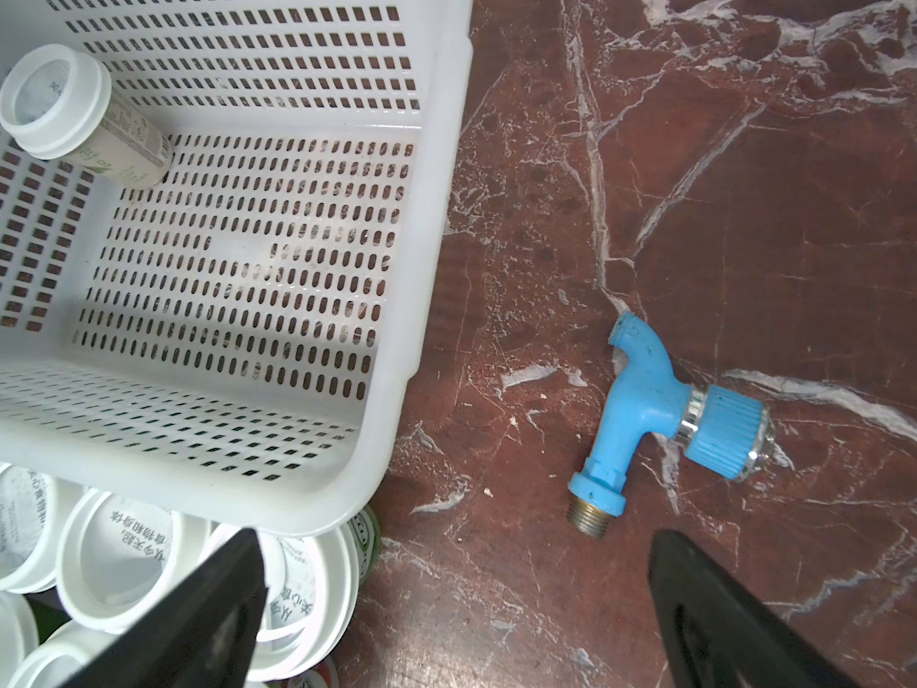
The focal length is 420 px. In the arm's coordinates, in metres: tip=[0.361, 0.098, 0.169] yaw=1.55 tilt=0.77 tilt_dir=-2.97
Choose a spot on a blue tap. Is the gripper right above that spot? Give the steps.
Blue tap: pixel (652, 409)
Where the gripper would land: (506, 490)
Offset right in the picture ≈ 0.076 m
Offset up in the picture ≈ 0.040 m
Picture right, in the arm's axes = (cos(yaw), sin(yaw)) = (cos(1.55), sin(1.55)) = (0.021, 1.000)
Picture up, in the arm's axes = (-sin(yaw), cos(yaw)) = (-1.000, 0.021)
Move = offset right × picture right + offset up × picture up = 0.076 × (0.021, 1.000) + 0.040 × (-1.000, 0.021) = (-0.038, 0.077) m
New position = tip + move = (0.361, 0.098) + (-0.038, 0.077) = (0.323, 0.175) m
Length of the move = √((-0.038)² + 0.077²) = 0.086 m
Lined up (within 0.02 m)? 0.086 ≥ 0.02, so no
